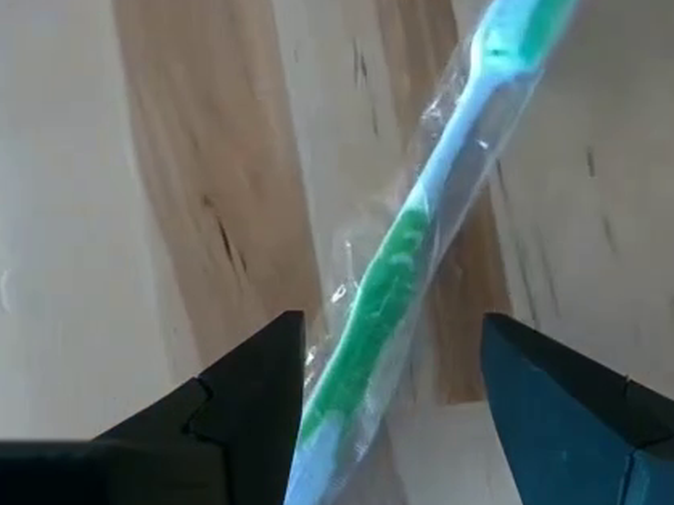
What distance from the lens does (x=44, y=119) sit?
0.484 ft

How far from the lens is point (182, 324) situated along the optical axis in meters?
0.138

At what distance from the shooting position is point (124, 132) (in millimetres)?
143

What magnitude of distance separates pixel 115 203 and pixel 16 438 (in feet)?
0.237

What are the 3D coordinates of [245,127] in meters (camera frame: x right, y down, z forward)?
(-0.024, -0.033, 0.137)

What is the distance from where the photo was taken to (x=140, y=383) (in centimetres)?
14.0

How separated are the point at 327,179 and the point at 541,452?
8.0cm

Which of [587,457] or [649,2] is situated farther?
[649,2]

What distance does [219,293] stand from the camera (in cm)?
13.7

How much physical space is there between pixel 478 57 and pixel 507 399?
0.078m

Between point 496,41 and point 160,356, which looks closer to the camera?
point 496,41

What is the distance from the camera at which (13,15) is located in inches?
5.90

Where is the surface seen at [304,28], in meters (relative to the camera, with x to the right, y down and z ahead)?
(-0.008, -0.058, 0.134)

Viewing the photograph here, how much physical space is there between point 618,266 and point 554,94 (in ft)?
0.142

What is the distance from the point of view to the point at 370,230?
0.426ft

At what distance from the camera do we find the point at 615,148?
4.73 inches

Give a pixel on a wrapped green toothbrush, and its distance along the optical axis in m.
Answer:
(425,235), 0.123 m

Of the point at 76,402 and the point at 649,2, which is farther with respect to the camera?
the point at 76,402
